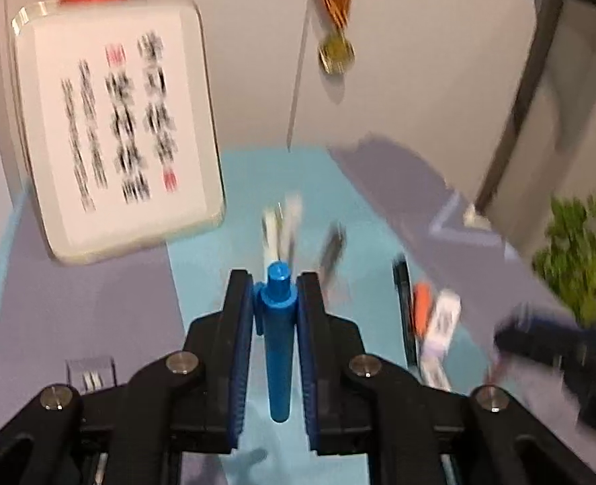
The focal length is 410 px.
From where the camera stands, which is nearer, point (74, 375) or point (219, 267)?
point (74, 375)

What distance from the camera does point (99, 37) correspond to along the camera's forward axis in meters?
0.315

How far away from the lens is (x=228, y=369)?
0.276 feet

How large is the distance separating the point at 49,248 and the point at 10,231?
0.243 feet

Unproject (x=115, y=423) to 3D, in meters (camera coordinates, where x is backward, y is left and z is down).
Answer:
(-0.068, 0.034, 0.036)

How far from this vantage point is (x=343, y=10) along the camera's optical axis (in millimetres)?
609

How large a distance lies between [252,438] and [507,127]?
0.936 metres

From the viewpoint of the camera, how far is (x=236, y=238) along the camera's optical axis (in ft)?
1.399

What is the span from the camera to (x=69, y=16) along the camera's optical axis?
0.291m

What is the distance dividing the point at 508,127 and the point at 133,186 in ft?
2.936

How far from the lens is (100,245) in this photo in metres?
0.365

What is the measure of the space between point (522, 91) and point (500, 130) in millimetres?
114

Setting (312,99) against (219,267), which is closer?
(219,267)

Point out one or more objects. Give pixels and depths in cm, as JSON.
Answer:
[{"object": "blue pen", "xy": [279, 340], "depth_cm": 12.9}]

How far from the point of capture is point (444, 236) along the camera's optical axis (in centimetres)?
48.2

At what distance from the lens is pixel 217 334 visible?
0.312 ft

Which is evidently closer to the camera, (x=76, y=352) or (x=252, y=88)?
(x=76, y=352)

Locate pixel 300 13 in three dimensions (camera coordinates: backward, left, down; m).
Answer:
(-0.609, -0.007, -0.377)
